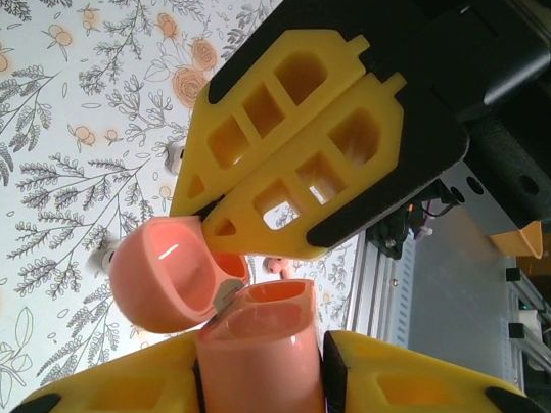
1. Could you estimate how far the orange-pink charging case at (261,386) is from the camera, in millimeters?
62 mm.
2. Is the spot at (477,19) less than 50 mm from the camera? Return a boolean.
False
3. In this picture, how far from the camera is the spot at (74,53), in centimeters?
26.4 cm.
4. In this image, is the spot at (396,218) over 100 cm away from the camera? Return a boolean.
False
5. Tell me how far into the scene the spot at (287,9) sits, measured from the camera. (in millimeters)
90 mm.
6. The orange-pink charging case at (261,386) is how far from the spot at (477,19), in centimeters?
7.9 cm.
